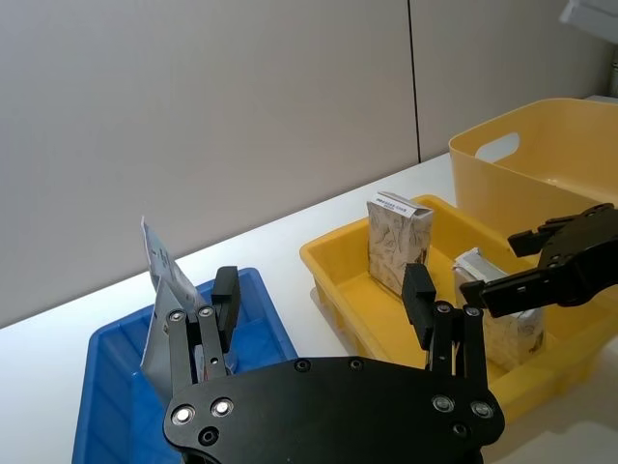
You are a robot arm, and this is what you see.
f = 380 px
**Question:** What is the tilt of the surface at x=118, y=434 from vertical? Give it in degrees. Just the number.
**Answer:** 6

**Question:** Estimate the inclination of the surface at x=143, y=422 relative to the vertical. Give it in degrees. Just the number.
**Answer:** 83

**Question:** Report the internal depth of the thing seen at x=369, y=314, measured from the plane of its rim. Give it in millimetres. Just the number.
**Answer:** 73

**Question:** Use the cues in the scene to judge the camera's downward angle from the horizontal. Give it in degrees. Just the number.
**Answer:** 33

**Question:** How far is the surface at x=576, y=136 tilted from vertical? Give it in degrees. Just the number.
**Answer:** 0

